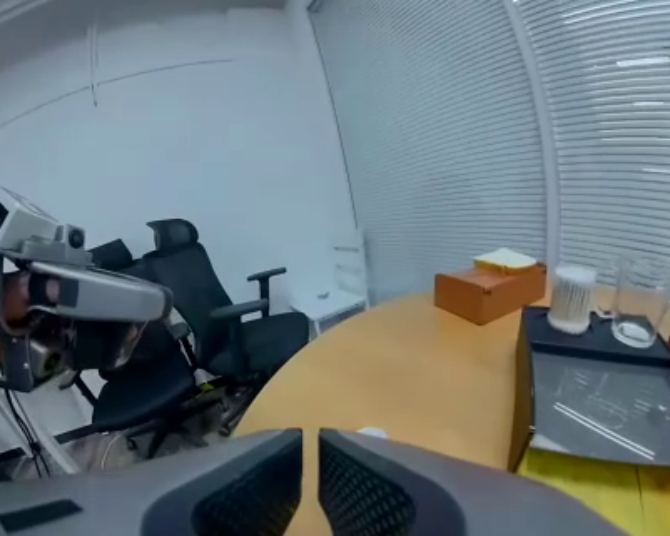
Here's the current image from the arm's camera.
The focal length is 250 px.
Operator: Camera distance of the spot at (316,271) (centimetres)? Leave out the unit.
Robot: 179.9
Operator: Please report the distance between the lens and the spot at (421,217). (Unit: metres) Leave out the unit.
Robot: 1.171
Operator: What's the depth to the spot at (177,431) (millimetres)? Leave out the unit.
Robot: 1032
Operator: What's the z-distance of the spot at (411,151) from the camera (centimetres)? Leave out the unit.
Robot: 111.3
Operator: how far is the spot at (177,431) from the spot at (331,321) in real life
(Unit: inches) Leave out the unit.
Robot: 45.0
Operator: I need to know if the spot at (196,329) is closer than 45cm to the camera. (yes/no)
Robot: no
